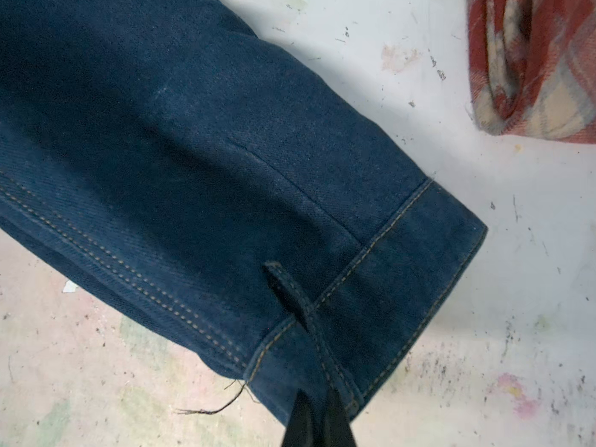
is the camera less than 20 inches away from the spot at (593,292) Yep
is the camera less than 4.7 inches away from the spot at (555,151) Nope
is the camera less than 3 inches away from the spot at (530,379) Nope
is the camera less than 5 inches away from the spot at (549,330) Nope
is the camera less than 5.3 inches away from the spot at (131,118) Nope
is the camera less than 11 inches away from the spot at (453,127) Yep
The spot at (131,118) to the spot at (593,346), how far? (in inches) I'd say 12.6 inches.
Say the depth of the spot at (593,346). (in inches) Around 6.7 inches.
